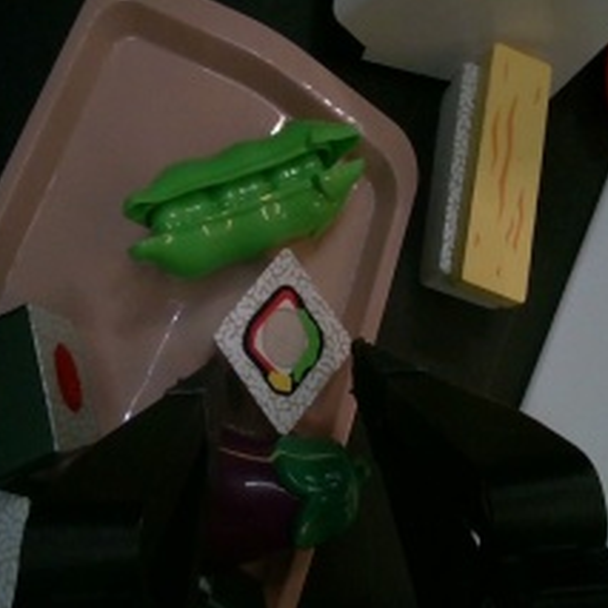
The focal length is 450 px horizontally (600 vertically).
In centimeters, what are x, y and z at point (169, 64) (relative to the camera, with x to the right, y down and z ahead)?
(-5.5, -7.4, 18.0)

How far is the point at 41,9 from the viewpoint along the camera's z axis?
17.6 cm

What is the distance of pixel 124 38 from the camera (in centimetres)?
17.8

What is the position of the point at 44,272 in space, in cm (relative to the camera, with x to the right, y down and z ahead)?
(-9.9, -0.9, 16.5)

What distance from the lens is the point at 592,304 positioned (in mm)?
196

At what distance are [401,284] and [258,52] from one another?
0.09 metres

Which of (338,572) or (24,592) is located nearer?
(24,592)

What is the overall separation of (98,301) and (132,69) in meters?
0.07

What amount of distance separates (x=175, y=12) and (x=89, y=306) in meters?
0.09

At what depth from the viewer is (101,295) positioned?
0.17 meters

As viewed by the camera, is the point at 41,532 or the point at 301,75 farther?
the point at 301,75

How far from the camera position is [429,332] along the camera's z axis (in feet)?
0.61

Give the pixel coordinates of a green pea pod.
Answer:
(244, 195)

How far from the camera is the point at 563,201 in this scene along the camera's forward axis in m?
0.20

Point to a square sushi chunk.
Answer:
(281, 346)

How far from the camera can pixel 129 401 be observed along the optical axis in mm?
165

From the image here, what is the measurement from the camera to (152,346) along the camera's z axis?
16.9 centimetres

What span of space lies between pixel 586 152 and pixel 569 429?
0.304 ft
